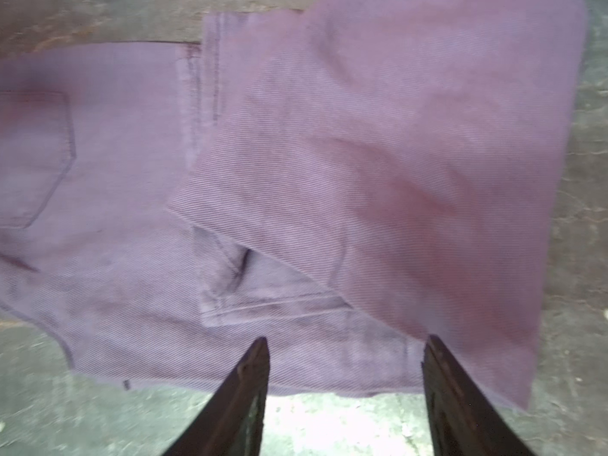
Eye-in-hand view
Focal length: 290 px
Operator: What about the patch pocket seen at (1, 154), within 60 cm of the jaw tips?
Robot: Yes.
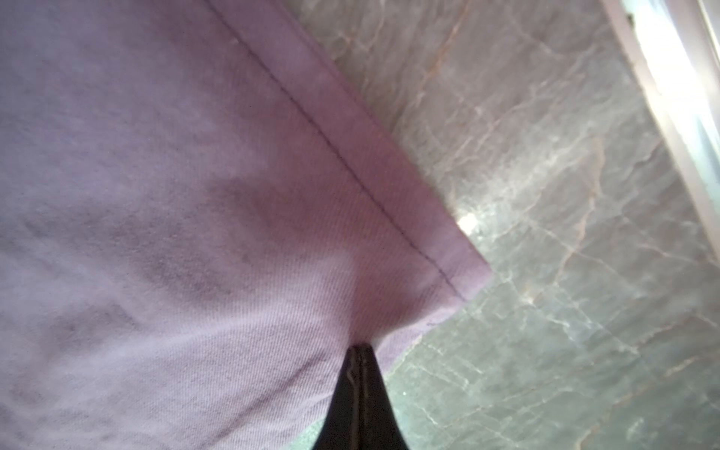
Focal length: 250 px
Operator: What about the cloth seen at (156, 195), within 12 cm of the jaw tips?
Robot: Yes.
